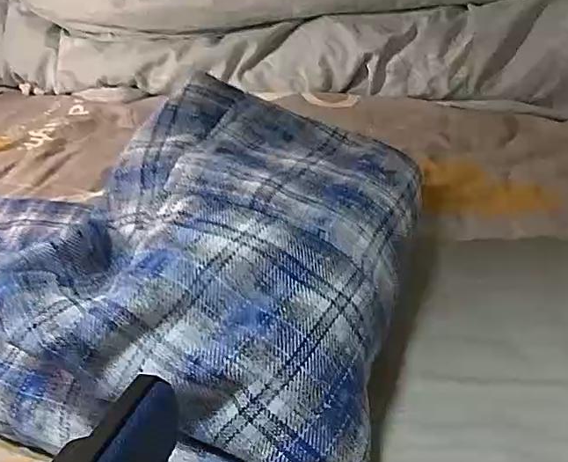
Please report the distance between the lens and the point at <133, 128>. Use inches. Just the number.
25.2

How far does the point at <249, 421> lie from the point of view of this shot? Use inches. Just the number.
6.7

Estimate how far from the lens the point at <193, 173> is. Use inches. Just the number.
9.6

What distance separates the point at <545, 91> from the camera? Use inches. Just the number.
23.9

